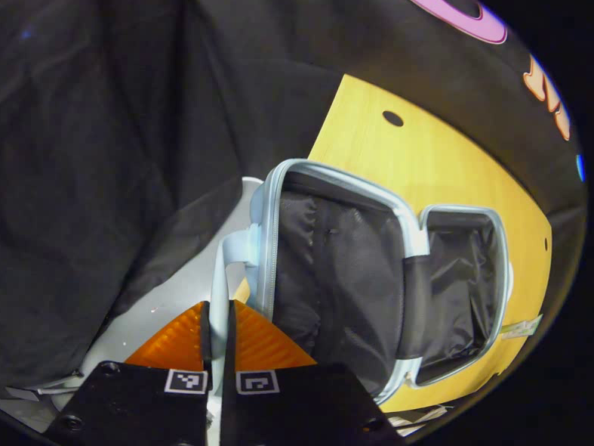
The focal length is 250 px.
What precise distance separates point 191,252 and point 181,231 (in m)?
0.148

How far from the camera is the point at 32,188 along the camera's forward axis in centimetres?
16.8

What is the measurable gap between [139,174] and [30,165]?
26.2 centimetres

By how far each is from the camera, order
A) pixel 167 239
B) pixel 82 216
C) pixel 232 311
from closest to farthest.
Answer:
1. pixel 232 311
2. pixel 82 216
3. pixel 167 239

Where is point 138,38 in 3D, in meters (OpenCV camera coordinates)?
(-0.223, -0.345, 0.216)

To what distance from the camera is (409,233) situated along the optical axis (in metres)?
0.240

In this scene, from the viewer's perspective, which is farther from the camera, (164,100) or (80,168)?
(164,100)

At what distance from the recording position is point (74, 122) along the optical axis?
0.659 feet

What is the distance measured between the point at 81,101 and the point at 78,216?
22.5 centimetres

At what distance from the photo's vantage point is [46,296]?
0.250 metres

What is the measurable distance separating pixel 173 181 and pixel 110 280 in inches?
13.48

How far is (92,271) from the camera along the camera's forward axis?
1.229ft

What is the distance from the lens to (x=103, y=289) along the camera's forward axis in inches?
17.35

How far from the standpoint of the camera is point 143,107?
0.328 meters

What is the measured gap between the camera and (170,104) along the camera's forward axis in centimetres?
40.1

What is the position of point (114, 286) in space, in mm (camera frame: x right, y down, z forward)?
(-471, 211, 491)

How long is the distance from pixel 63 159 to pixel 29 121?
96 millimetres

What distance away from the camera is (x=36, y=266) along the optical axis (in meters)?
0.211

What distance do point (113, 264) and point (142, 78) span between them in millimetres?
480

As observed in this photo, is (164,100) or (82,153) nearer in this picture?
(82,153)

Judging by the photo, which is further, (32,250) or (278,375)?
(32,250)

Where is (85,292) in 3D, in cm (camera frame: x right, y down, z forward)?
(-46.5, 20.0, 37.7)

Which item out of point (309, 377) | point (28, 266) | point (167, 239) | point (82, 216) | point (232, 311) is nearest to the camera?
point (309, 377)
